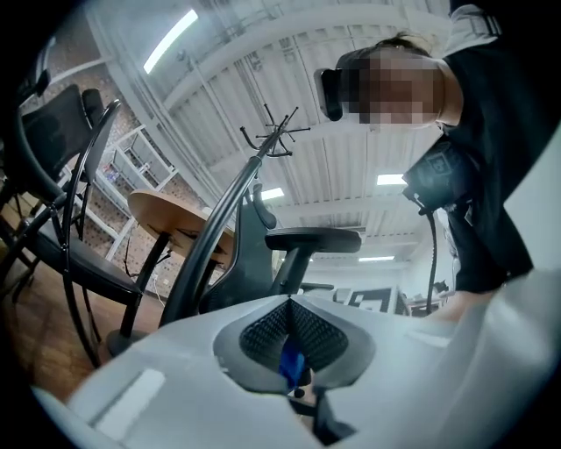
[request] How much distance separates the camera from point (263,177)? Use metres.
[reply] about 2.87 m
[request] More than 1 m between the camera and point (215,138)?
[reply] yes
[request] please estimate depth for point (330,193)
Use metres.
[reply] about 2.97 m
